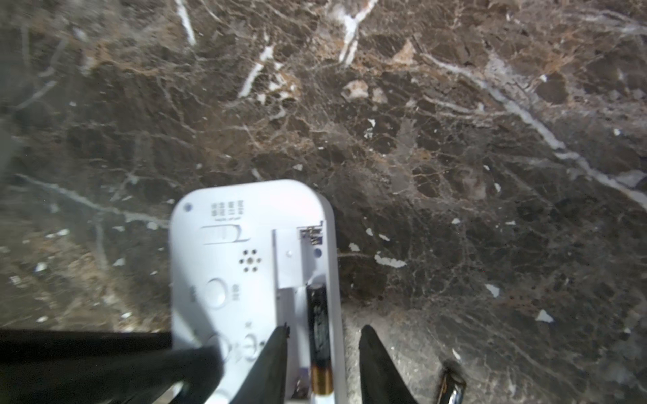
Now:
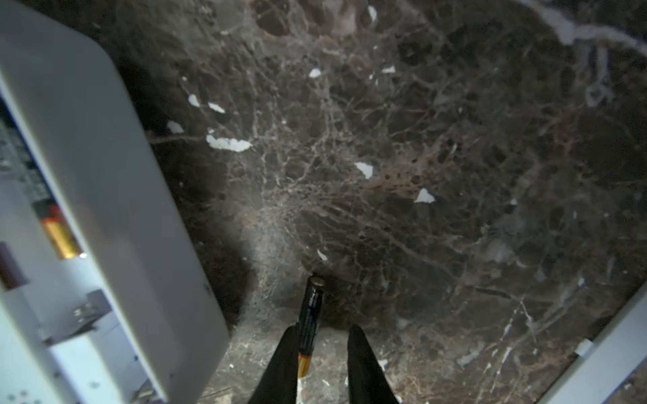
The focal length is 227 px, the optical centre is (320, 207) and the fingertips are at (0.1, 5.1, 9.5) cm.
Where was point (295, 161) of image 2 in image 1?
[438, 278]
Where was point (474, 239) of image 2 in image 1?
[593, 359]
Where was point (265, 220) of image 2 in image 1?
[411, 319]
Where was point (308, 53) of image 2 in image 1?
[451, 208]
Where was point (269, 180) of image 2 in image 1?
[417, 290]
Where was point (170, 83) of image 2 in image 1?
[355, 220]
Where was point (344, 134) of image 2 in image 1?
[477, 263]
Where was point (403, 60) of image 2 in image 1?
[521, 217]
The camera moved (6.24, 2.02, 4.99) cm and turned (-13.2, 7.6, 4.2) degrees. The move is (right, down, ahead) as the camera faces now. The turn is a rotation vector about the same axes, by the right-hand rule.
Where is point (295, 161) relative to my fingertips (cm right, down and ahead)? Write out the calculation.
Match in image 1: (438, 278)
Lens distortion: small
Corrected for the turn = (438, 278) rotated by (13.2, -7.6, -4.2) degrees = (401, 214)
Shift in x = 401 - 295 = 106 px
Pixels from centre = 401 - 320 = 81 px
Depth = (focal length * move right - pixels from centre * move ahead) / shift = (227 * 6.24 - 81 * 4.99) / 106 = (1416.48 - 404.19) / 106 = 1012.29 / 106 = 9.5 cm
Right of the camera ≈ -1.0 cm
Down from the camera ≈ -1.8 cm
From the fingertips = (right, down, depth) - fingertips = (-1.0, -1.8, 9.5) - (0.1, 5.1, 9.5) = (-1.1, -6.9, 0.0) cm
If I closed now, would that point be between the fingertips? no
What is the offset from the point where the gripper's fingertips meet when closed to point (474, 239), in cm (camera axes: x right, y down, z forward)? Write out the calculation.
Match in image 1: (593, 359)
Lens distortion: small, but non-square pixels can throw off triangulation
Estimated depth ≈ 10.1 cm
Right of the camera = (x - centre x) * depth / focal length = (474 - 320) * 10.1 / 227 = 6.9 cm
Down from the camera = (y - centre y) * depth / focal length = (239 - 207) * 10.1 / 227 = 1.4 cm
From the fingertips = (right, down, depth) - fingertips = (6.9, 1.4, 10.1) - (0.1, 5.1, 9.5) = (6.8, -3.7, 0.6) cm
If I closed now, would that point be between the fingertips? no
